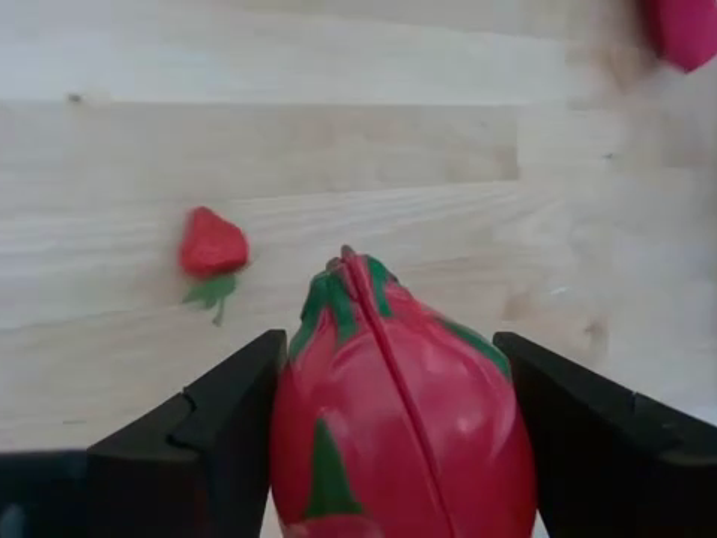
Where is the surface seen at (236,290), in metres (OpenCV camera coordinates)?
(-0.062, 0.011, 0.245)

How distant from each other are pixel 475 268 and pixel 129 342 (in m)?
0.209

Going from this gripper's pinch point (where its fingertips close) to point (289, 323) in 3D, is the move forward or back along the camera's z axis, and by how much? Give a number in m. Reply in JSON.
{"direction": "forward", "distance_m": 0.150}

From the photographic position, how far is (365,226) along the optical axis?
27.9 centimetres

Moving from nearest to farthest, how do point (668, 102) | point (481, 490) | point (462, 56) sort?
point (481, 490)
point (462, 56)
point (668, 102)

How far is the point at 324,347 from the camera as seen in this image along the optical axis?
0.085 metres

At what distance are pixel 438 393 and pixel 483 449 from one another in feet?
0.035

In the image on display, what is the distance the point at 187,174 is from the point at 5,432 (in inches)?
5.41

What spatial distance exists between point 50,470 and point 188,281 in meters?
0.209

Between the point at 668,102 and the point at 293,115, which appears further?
the point at 668,102

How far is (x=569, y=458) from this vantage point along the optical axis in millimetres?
76

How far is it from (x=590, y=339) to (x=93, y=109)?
1.182ft

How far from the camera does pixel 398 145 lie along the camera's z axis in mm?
287

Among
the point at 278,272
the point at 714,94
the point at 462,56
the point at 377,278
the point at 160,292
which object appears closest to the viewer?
the point at 377,278

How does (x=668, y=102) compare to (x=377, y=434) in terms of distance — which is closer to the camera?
(x=377, y=434)

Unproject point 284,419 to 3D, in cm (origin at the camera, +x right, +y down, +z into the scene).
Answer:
(-1.2, 2.5, 8.1)

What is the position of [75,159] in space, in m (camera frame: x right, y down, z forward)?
(-0.125, -0.048, 0.210)

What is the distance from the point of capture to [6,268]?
0.655 feet

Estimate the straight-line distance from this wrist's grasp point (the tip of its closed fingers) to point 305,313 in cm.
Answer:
2.5

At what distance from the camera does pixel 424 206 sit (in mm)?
298

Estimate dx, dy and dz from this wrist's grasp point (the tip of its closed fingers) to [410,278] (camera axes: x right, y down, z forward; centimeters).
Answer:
(2.2, -1.4, 18.5)

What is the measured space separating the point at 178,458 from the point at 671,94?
489mm

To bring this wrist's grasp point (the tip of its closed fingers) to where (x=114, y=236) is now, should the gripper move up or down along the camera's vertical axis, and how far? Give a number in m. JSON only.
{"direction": "up", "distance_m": 0.035}

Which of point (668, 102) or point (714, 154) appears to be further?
point (714, 154)

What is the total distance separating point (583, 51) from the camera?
36.0 centimetres

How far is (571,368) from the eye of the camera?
85 mm

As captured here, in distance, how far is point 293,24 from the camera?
255 mm
